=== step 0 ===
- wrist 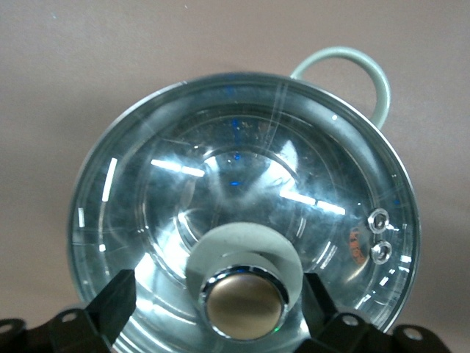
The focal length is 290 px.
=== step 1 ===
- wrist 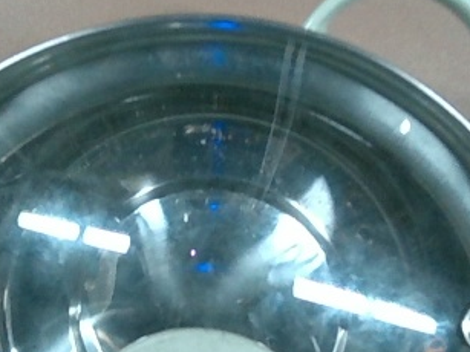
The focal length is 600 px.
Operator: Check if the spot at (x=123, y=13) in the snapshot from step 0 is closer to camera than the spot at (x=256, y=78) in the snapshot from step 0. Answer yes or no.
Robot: no
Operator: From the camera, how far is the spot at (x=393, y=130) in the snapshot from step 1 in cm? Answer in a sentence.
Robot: As far as I can tell, the spot at (x=393, y=130) in the snapshot from step 1 is 18.8 cm from the camera.
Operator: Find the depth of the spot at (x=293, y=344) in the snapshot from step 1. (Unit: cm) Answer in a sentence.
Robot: The distance from the camera to the spot at (x=293, y=344) in the snapshot from step 1 is 21.0 cm.
